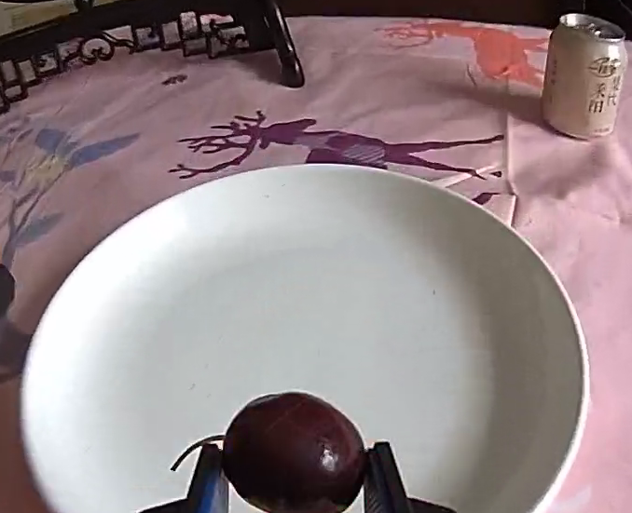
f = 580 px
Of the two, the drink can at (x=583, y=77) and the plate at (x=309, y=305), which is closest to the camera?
the plate
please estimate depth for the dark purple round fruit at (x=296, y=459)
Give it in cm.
~10.6 centimetres
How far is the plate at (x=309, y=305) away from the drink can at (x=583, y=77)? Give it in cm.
~27.9 centimetres
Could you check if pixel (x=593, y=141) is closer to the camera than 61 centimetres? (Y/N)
Y
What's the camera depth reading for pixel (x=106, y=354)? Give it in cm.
~27.4 centimetres
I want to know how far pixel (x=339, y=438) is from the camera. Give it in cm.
~11.1 centimetres
